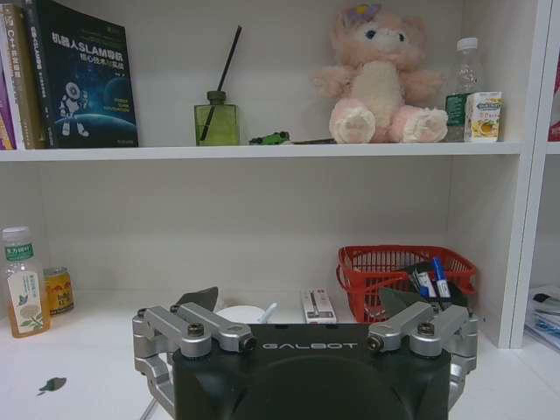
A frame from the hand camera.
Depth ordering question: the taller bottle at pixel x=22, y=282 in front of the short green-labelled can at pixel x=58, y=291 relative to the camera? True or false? true
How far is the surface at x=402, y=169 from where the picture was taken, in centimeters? That's 76.5 centimeters.
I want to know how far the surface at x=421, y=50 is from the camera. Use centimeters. Maybe 66.4 centimeters.
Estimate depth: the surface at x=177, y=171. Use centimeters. Roughly 79.3 centimeters.
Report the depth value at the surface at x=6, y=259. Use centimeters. It's 60.1 centimeters away.
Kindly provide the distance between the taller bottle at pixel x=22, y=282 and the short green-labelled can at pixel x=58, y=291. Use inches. Roughly 4.0 inches.
